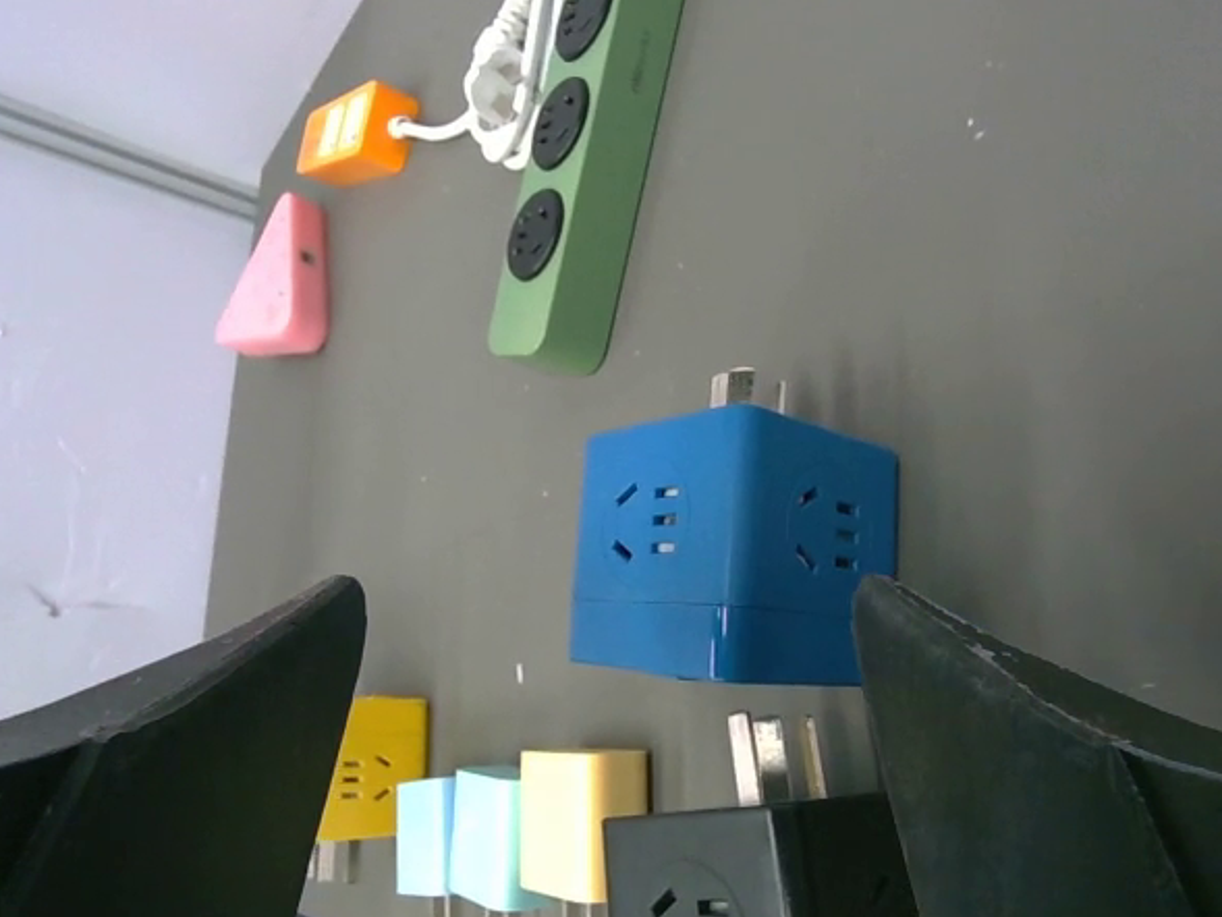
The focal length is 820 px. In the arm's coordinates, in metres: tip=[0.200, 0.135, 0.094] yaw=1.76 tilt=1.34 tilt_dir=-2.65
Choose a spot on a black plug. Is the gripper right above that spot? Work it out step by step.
Black plug: pixel (774, 884)
Where the gripper would land: (714, 608)
Gap right in the picture ≈ 0.011 m
Gap up in the picture ≈ -0.051 m
Picture right, in the arm's axes = (cos(yaw), sin(yaw)) = (cos(1.76), sin(1.76)) = (-0.188, 0.982)
Picture up, in the arm's axes = (-sin(yaw), cos(yaw)) = (-0.982, -0.188)
Move = gap right × picture right + gap up × picture up = 0.011 × (-0.188, 0.982) + (-0.051) × (-0.982, -0.188) = (0.048, 0.020) m
New position = tip + move = (0.200, 0.135) + (0.048, 0.020) = (0.248, 0.155) m
Distance to move = √(0.048² + 0.020²) = 0.052 m
Lined up (within 0.02 m)? 0.052 ≥ 0.02, so no
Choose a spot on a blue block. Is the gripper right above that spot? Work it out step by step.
Blue block: pixel (737, 521)
Where the gripper would land: (714, 608)
Gap right in the picture ≈ 0.006 m
Gap up in the picture ≈ 0.017 m
Picture right, in the arm's axes = (cos(yaw), sin(yaw)) = (cos(1.76), sin(1.76)) = (-0.188, 0.982)
Picture up, in the arm's axes = (-sin(yaw), cos(yaw)) = (-0.982, -0.188)
Move = gap right × picture right + gap up × picture up = 0.006 × (-0.188, 0.982) + 0.017 × (-0.982, -0.188) = (-0.018, 0.003) m
New position = tip + move = (0.200, 0.135) + (-0.018, 0.003) = (0.182, 0.138) m
Distance to move = √((-0.018)² + 0.003²) = 0.018 m
Lined up (within 0.02 m)? 0.018 < 0.02, so yes
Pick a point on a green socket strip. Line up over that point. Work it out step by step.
Green socket strip: pixel (571, 237)
Where the gripper would land: (714, 608)
Gap right in the picture ≈ -0.096 m
Gap up in the picture ≈ 0.152 m
Picture right, in the arm's axes = (cos(yaw), sin(yaw)) = (cos(1.76), sin(1.76)) = (-0.188, 0.982)
Picture up, in the arm's axes = (-sin(yaw), cos(yaw)) = (-0.982, -0.188)
Move = gap right × picture right + gap up × picture up = -0.096 × (-0.188, 0.982) + 0.152 × (-0.982, -0.188) = (-0.131, -0.123) m
New position = tip + move = (0.200, 0.135) + (-0.131, -0.123) = (0.069, 0.012) m
Distance to move = √((-0.131)² + (-0.123)²) = 0.180 m
Already lined up (within 0.02 m)? 0.180 ≥ 0.02, so no
